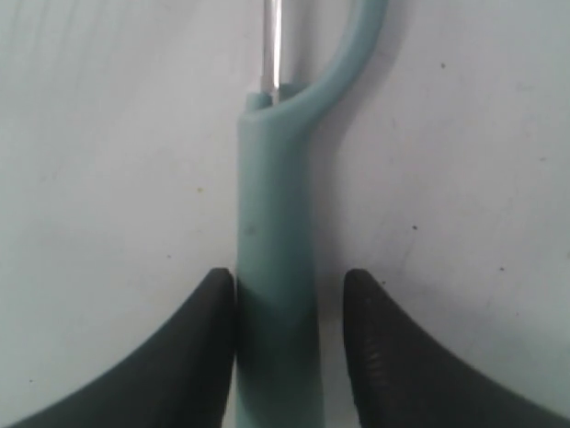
From this vantage point, how far off is the spot at pixel (551, 389)? Use meters. Number only.
0.141
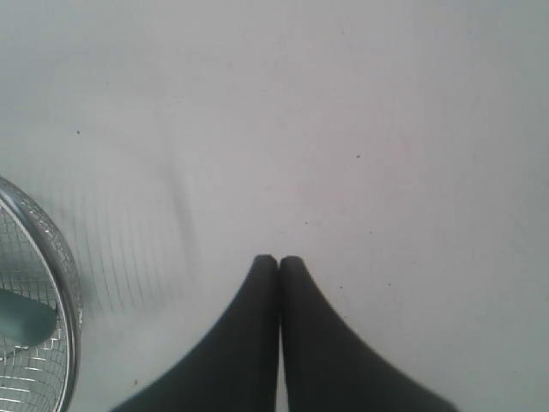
From this vantage point, how far off is the spot at pixel (323, 140)? Use meters. Number only.
0.228
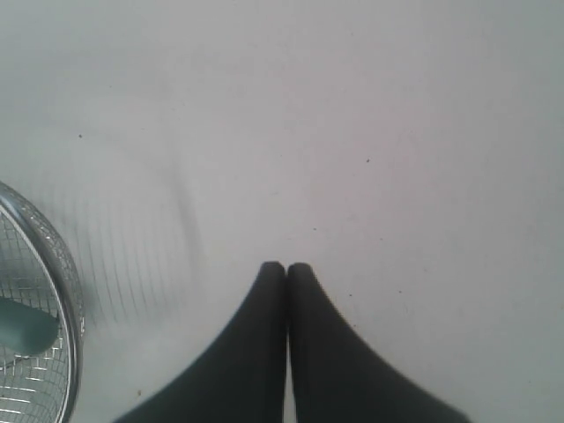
From this vantage point, how far off is the spot at pixel (490, 357)? Use meters. Number only.
0.238
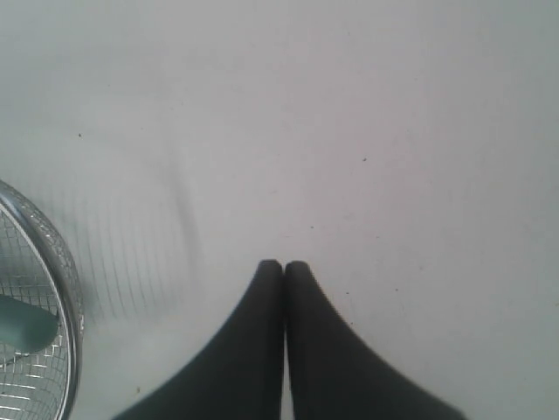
From this vantage point, how far off is the spot at pixel (105, 360)? Use meters. Number only.
0.272
